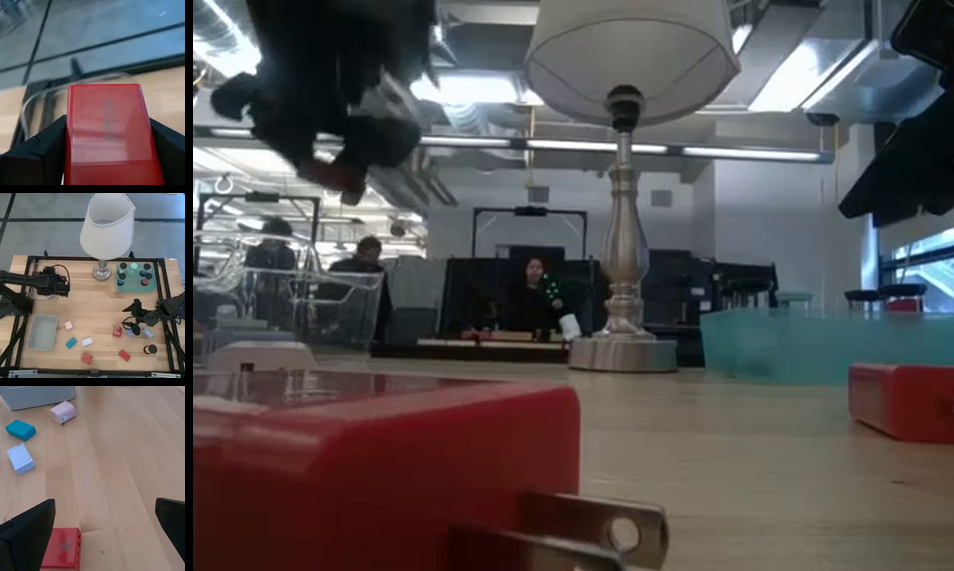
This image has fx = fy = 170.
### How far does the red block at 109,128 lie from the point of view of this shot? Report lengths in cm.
about 8.8 cm

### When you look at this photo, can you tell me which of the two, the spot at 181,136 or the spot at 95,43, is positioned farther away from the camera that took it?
the spot at 95,43

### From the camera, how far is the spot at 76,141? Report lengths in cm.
about 8.3 cm

